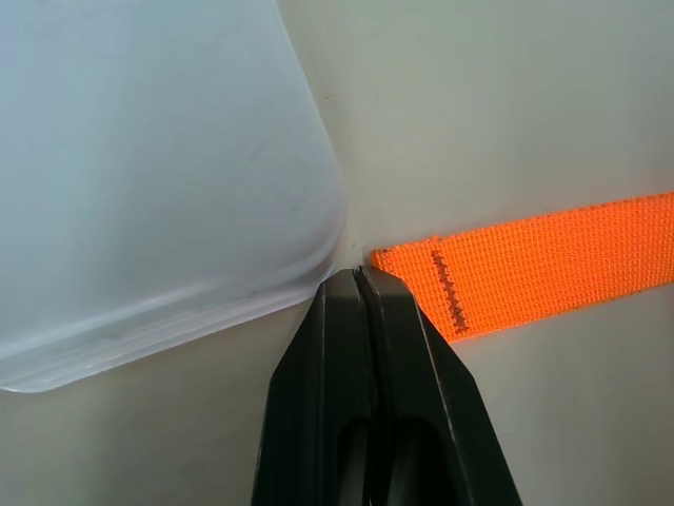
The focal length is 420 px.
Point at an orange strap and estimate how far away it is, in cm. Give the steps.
Pixel: (527, 269)
Opposite edges: (520, 219), (540, 319)
Size in pixels = sqrt((540 - 520)**2 + (319 - 219)**2) = 102 px
Actual size ~ 2.6 cm
Distance from the camera = focal length * actual size / size in pixels = 420 * 2.6 / 102 = 10.7 cm
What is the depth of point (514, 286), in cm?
10.2
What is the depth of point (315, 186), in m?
0.093
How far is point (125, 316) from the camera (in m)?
0.081
